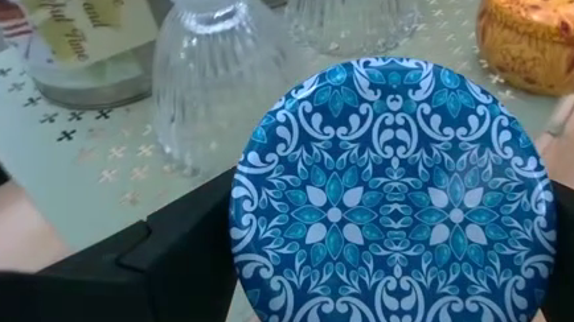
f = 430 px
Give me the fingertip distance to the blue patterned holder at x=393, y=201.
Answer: roughly 27 mm
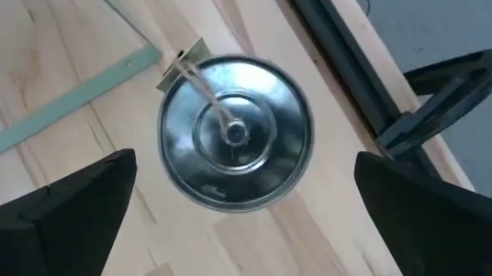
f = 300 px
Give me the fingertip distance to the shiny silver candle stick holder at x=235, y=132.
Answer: roughly 28 mm
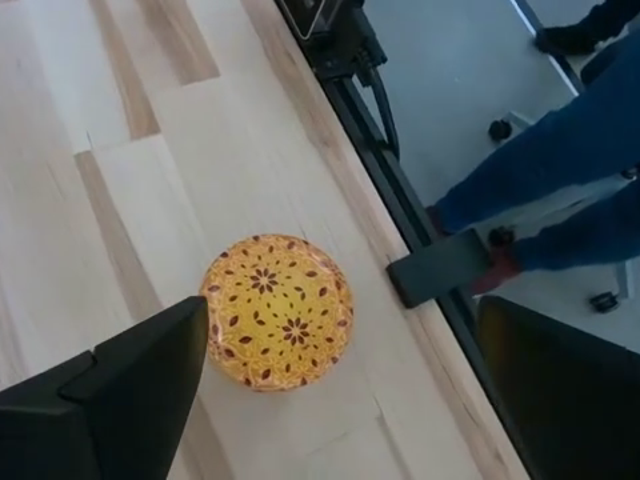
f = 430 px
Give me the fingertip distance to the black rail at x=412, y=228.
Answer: roughly 148 mm
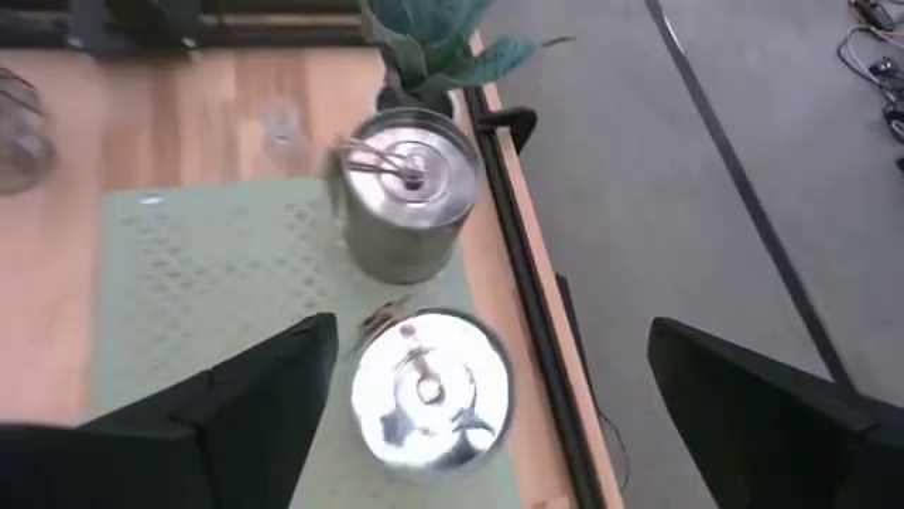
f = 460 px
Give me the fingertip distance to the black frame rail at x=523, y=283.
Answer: roughly 386 mm
